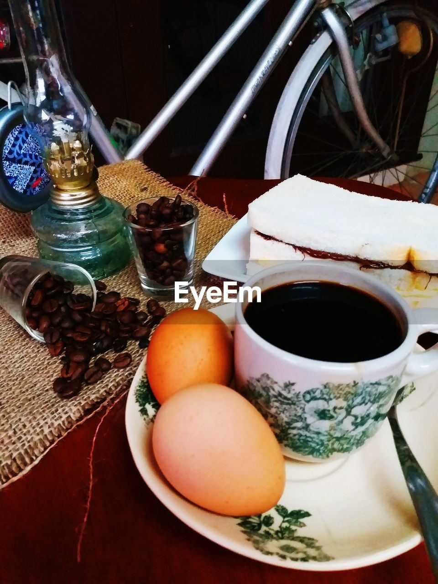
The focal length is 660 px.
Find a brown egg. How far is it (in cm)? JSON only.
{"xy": [219, 451], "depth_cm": 24.4}
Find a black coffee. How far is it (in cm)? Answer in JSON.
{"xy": [325, 322], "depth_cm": 28.0}
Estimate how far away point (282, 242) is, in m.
0.41
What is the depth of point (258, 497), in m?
0.24
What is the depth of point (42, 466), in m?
0.30
